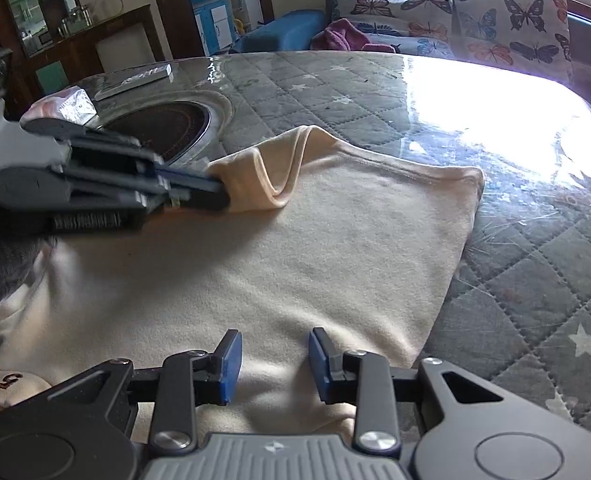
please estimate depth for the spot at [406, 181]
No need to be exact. Approx. 25 cm.
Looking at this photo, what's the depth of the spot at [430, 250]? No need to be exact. Approx. 20 cm.
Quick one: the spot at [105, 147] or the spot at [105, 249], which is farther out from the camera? The spot at [105, 249].
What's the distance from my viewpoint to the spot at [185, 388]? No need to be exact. Approx. 8 cm.
